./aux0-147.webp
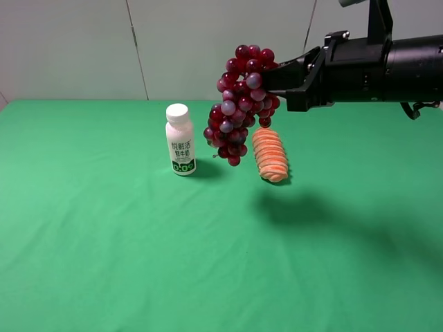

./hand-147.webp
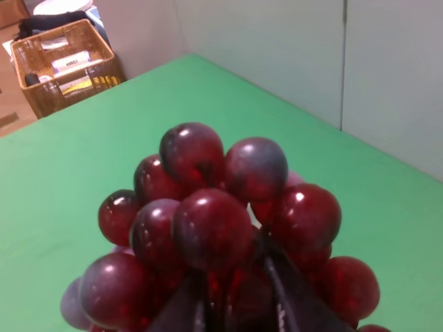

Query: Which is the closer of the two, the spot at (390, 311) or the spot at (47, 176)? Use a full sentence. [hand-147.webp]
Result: Comparing how far the spot at (390, 311) and the spot at (47, 176) are from the camera, the nearer is the spot at (390, 311).
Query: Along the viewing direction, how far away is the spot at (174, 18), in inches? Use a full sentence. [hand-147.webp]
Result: By my estimate, the spot at (174, 18) is 33.7 in from the camera.
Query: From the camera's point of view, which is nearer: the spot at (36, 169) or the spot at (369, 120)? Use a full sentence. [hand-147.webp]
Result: Of the spot at (36, 169) and the spot at (369, 120), the shallower in depth is the spot at (369, 120).
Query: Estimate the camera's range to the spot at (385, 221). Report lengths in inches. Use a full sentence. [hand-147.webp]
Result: Measured from the camera, the spot at (385, 221) is 17.9 in away.
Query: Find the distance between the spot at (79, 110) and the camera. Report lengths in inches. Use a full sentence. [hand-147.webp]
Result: Relative to the camera, the spot at (79, 110) sits at a depth of 29.5 in.
